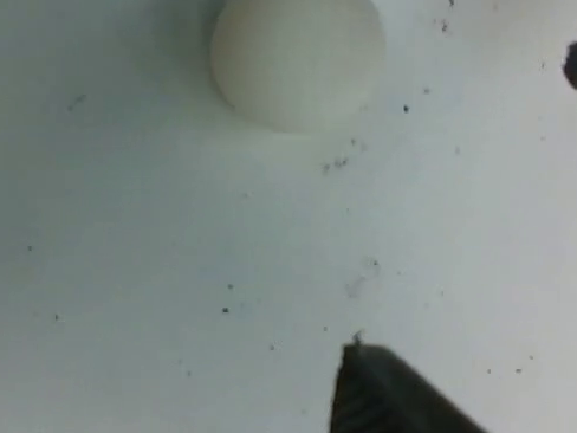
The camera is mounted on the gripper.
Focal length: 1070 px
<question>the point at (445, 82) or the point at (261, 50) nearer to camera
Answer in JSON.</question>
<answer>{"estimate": "point at (261, 50)"}</answer>
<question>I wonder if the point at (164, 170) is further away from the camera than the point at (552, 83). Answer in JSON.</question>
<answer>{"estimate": false}</answer>
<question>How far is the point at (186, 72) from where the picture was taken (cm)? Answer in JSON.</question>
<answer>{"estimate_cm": 28.7}</answer>
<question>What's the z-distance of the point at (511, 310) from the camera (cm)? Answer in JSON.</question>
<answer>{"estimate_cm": 29.4}</answer>
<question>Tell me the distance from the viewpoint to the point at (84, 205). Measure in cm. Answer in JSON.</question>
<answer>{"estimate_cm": 26.2}</answer>
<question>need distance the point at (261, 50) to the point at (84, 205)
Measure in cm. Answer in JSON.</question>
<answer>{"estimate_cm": 5.8}</answer>
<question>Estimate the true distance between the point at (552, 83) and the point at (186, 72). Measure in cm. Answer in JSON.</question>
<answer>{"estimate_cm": 11.2}</answer>
